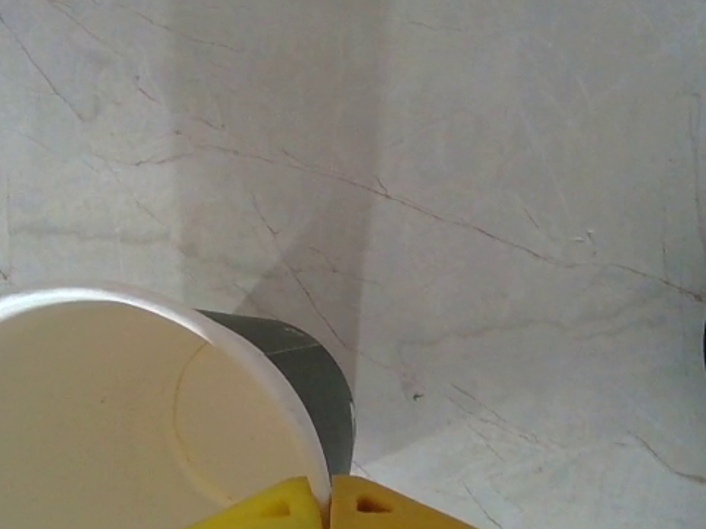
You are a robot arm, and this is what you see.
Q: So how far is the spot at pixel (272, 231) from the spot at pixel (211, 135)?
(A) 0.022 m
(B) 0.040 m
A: (B) 0.040 m
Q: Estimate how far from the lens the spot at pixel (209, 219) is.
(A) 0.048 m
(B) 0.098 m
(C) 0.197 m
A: (C) 0.197 m
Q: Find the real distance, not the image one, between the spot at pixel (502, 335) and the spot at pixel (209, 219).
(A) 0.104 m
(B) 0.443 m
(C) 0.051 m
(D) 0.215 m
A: (A) 0.104 m
